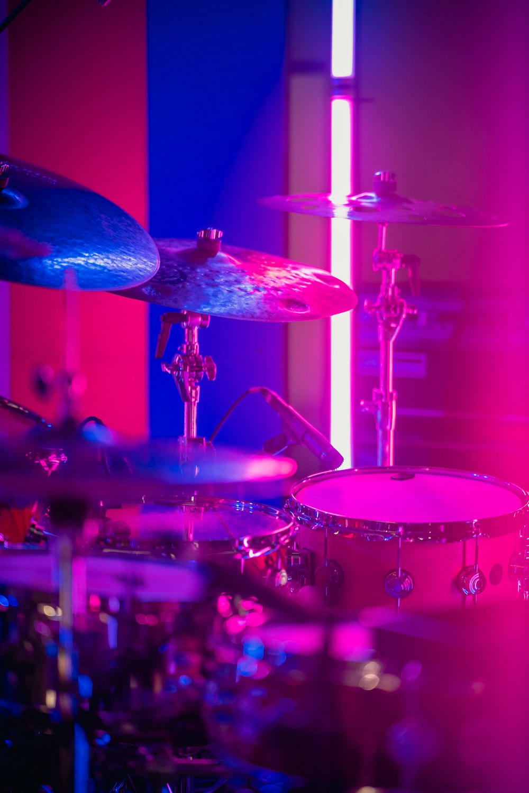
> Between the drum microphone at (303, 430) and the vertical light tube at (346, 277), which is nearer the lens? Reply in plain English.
Between the vertical light tube at (346, 277) and the drum microphone at (303, 430), the one closer to the camera is the drum microphone.
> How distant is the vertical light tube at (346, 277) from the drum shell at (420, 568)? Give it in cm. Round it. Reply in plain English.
The distance from the drum shell at (420, 568) to the vertical light tube at (346, 277) is 109 cm.
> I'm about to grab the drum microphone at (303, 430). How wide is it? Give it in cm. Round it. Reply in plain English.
The real-world width of the drum microphone at (303, 430) is close to 3 cm.
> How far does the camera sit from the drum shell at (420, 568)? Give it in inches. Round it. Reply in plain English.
The drum shell at (420, 568) is at a depth of 64 in.
